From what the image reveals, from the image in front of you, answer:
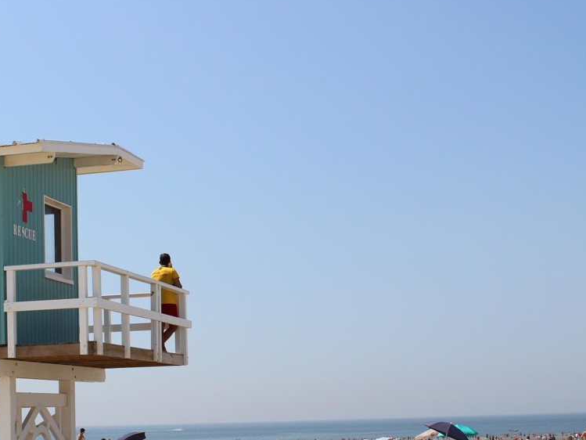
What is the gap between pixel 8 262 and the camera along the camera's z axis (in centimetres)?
1341

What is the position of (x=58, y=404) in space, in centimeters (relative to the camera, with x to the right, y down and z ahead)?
(-368, 289, 1526)

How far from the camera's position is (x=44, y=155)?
13.7 metres

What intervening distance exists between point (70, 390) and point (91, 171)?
3.56m

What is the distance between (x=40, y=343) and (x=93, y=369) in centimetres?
219

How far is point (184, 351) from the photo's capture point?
15320mm

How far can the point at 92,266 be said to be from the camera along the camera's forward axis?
1305 centimetres

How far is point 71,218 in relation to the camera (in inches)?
613

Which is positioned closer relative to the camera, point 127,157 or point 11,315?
point 11,315

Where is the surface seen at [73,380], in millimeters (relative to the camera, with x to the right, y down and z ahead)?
(-3488, 2549, 15532)

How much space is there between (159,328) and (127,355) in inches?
42.5

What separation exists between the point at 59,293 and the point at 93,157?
2.44 meters

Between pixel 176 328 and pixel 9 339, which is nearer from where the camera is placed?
pixel 9 339

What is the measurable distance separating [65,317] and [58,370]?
94 centimetres

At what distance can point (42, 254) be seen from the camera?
14.7m

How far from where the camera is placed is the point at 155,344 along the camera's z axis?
14408mm

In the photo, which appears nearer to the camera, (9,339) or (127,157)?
(9,339)

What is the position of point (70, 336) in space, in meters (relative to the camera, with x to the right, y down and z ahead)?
(-3.37, 1.76, 14.77)

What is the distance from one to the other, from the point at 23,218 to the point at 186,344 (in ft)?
10.7

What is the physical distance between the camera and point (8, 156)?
536 inches

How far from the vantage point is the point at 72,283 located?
14.8m
